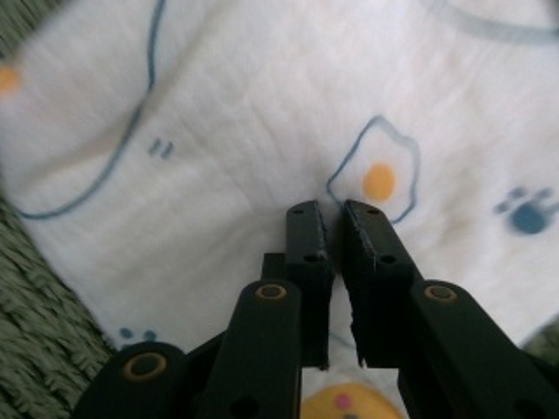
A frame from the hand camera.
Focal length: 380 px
viewer distance to point column 423, row 226 (centimetres) = 11
white printed cloth position in the image = column 278, row 131
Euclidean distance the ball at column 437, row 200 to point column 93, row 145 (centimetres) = not in view
